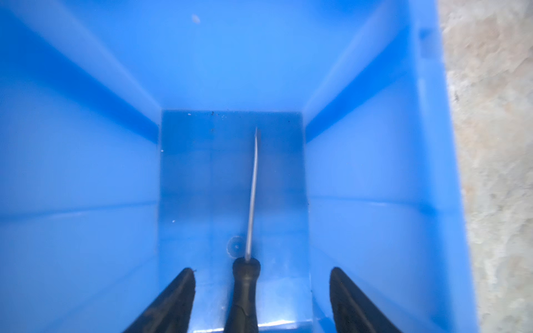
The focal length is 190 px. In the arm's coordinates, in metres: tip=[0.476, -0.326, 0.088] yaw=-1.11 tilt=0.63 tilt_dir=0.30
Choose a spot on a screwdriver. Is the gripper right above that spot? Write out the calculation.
Screwdriver: pixel (247, 283)
Where the gripper would land: (255, 244)
Offset right in the picture ~ -0.007 m
Offset up in the picture ~ -0.023 m
Picture right, in the arm's axes = (cos(yaw), sin(yaw)) = (cos(-1.11), sin(-1.11)) = (0.445, -0.896)
Picture up, in the arm's axes = (-sin(yaw), cos(yaw)) = (0.896, 0.445)
Move = offset right * picture right + offset up * picture up = -0.007 * (0.445, -0.896) + (-0.023) * (0.896, 0.445) = (-0.024, -0.004) m
New position = tip + move = (0.476, -0.326) + (-0.024, -0.004) = (0.452, -0.330) m
Distance to move = sqrt((-0.024)**2 + (-0.004)**2) = 0.024 m
Lined up (within 0.02 m)? 0.024 >= 0.02, so no
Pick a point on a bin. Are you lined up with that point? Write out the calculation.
Bin: pixel (141, 88)
Where the gripper would land: (255, 244)
Offset right in the picture ~ -0.077 m
Offset up in the picture ~ 0.102 m
Picture right, in the arm's axes = (cos(yaw), sin(yaw)) = (cos(-1.11), sin(-1.11)) = (0.445, -0.896)
Picture up, in the arm's axes = (-sin(yaw), cos(yaw)) = (0.896, 0.445)
Move = offset right * picture right + offset up * picture up = -0.077 * (0.445, -0.896) + 0.102 * (0.896, 0.445) = (0.057, 0.114) m
New position = tip + move = (0.476, -0.326) + (0.057, 0.114) = (0.533, -0.212) m
Distance to move = sqrt(0.057**2 + 0.114**2) = 0.127 m
Lined up (within 0.02 m)? 0.127 >= 0.02, so no
